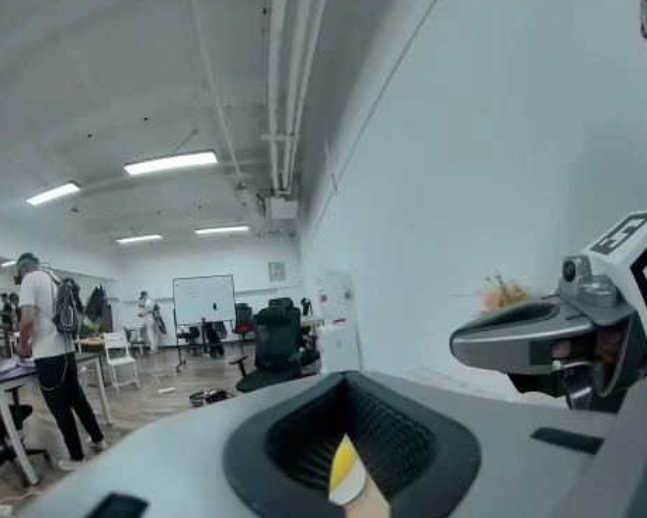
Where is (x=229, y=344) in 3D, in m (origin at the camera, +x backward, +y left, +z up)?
(-4.867, 2.395, -2.134)

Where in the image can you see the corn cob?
[345, 468]

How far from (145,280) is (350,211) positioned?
524.3cm

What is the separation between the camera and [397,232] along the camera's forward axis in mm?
1016

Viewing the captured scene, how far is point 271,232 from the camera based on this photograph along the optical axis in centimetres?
519.0

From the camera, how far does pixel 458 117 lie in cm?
55.8

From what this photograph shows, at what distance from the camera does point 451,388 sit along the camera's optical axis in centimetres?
55.4

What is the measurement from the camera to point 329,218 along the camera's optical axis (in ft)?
7.858

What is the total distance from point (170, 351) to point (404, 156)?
238.99 inches

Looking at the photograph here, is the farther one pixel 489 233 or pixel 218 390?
pixel 218 390

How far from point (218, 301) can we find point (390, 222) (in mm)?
3790

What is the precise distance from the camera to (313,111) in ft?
8.339

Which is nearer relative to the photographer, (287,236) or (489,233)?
(489,233)

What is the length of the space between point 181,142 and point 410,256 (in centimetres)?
351.1

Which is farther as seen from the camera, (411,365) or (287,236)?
(287,236)

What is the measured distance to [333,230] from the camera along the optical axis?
2257mm

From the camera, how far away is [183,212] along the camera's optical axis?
441.6 cm

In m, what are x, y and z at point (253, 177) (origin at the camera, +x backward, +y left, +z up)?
(-3.586, 1.253, 1.456)
